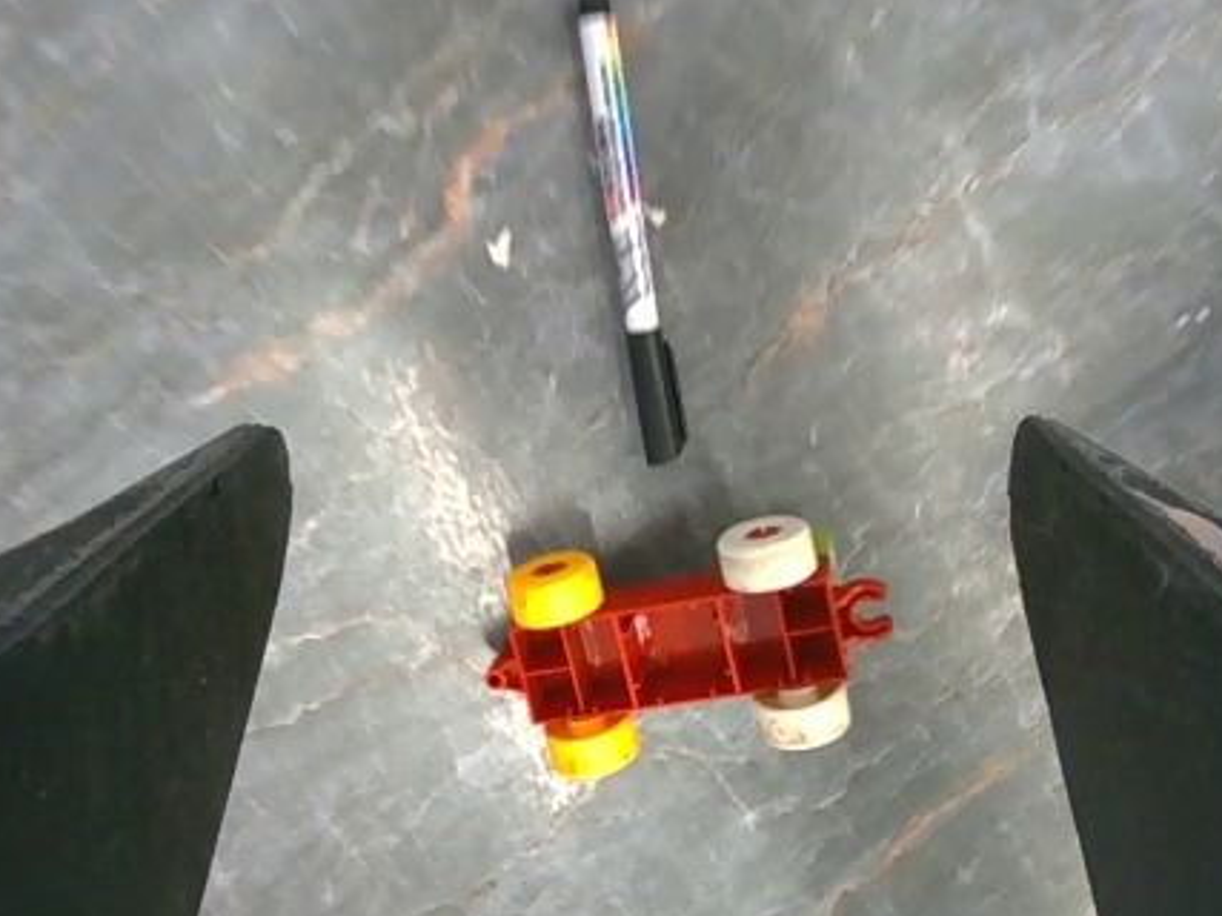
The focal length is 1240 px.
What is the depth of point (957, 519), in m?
0.402
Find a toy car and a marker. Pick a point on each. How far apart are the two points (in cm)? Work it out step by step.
Toy car: at (728, 634), depth ≈ 35.4 cm
Marker: at (593, 24), depth ≈ 36.5 cm
Gap across the image ≈ 18.1 cm
Depth gap = 36.5 - 35.4 = 1.1 cm
Straight-line distance = √(gap across the image² + depth gap²) = √(18.1² + 1.1²) = 18.1 cm
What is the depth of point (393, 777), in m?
0.385
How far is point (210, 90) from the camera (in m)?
0.356
